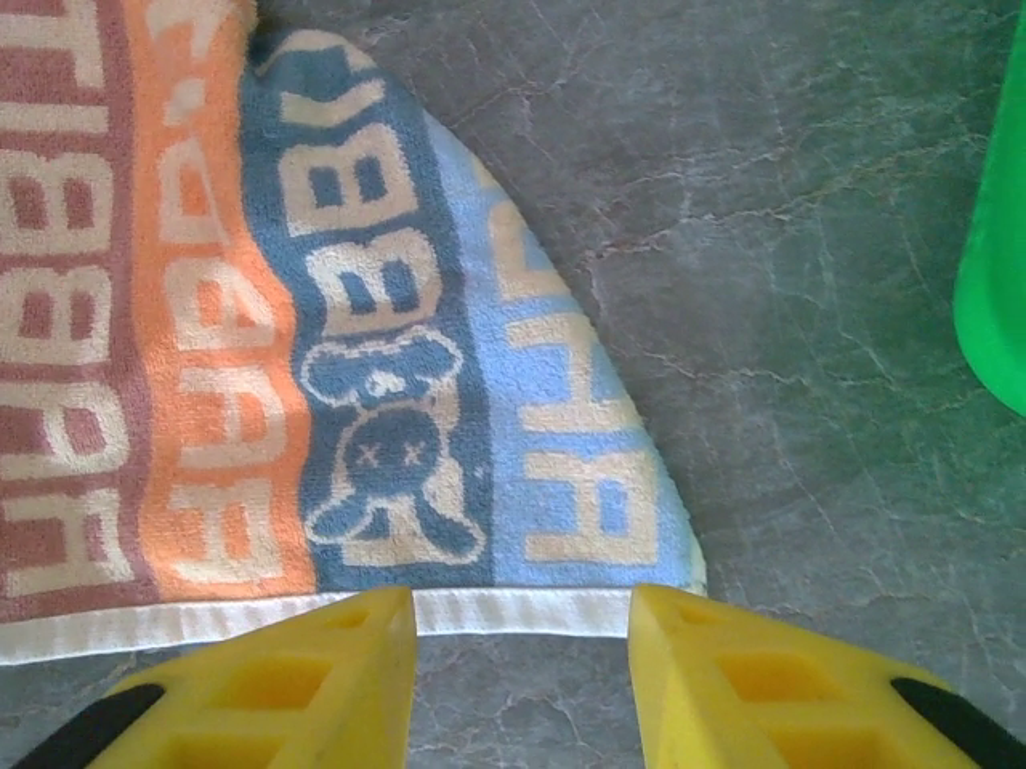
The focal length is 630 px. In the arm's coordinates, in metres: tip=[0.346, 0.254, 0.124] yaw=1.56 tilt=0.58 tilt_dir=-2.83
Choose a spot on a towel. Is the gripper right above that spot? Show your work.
Towel: pixel (305, 372)
Spot straight below the gripper: (589, 523)
Error right in the image: about -0.092 m
Error up in the image: about 0.048 m
Image right, in the arm's axes = (cos(yaw), sin(yaw)) = (cos(1.56), sin(1.56)) = (0.011, 1.000)
Image up, in the arm's axes = (-sin(yaw), cos(yaw)) = (-1.000, 0.011)
Move = error right * image right + error up * image up = -0.092 * (0.011, 1.000) + 0.048 * (-1.000, 0.011) = (-0.049, -0.091) m
Target = tip + move = (0.346, 0.254) + (-0.049, -0.091) = (0.297, 0.163) m
Distance to move = sqrt((-0.049)^2 + (-0.091)^2) = 0.103 m
Lined up (within 0.02 m)? 0.103 >= 0.02, so no
